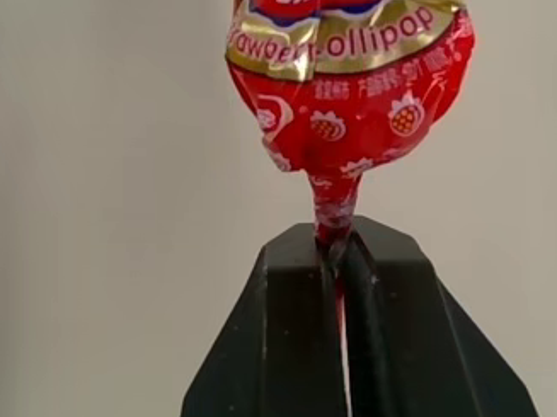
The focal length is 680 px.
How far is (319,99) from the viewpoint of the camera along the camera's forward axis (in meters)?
0.079

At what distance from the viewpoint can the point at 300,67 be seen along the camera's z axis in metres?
0.080

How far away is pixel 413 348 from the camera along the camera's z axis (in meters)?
0.068

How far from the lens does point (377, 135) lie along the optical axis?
0.081 m

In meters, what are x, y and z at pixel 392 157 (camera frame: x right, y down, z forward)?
(0.014, -0.006, 0.083)

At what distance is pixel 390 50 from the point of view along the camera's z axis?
3.10 inches

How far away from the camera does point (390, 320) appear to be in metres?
0.072

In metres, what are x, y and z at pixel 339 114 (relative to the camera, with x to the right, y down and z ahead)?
(0.007, -0.011, 0.080)

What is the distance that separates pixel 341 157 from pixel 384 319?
21 millimetres

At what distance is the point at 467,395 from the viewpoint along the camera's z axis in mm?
63

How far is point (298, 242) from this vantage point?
0.301ft

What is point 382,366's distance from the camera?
6.7 cm

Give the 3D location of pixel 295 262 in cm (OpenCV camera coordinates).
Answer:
(0.2, 0.7, 8.4)
